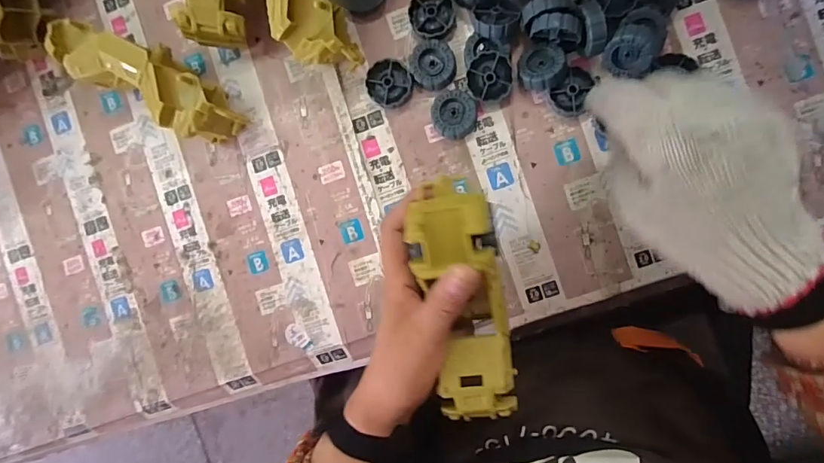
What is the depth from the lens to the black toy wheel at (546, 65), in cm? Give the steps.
Opposite edges: (517, 67), (568, 67)
Physical size parallel to the image plane ≈ 4.1 cm
Size in the image = 568 - 517 = 51 px
Focal length ≈ 450 px
Depth = focal length · physical size / size in the image = 450 · 4.1 / 51 = 36.2 cm
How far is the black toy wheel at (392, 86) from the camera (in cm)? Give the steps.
Opposite edges: (389, 58), (389, 108)
Physical size parallel to the image plane ≈ 4.2 cm
Size in the image = 108 - 58 = 50 px
Depth = focal length · physical size / size in the image = 450 · 4.2 / 50 = 37.8 cm
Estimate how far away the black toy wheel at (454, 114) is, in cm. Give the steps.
Opposite edges: (455, 89), (455, 140)
Physical size parallel to the image plane ≈ 4.3 cm
Size in the image = 140 - 89 = 51 px
Depth = focal length · physical size / size in the image = 450 · 4.3 / 51 = 37.9 cm
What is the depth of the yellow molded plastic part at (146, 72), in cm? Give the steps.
Opposite edges: (48, 23), (243, 129)
Physical size parallel to the image plane ≈ 19.1 cm
Size in the image = √((243 - 48)² + (129 - 23)²) = 222 px
Depth = focal length · physical size / size in the image = 450 · 19.1 / 222 = 38.7 cm
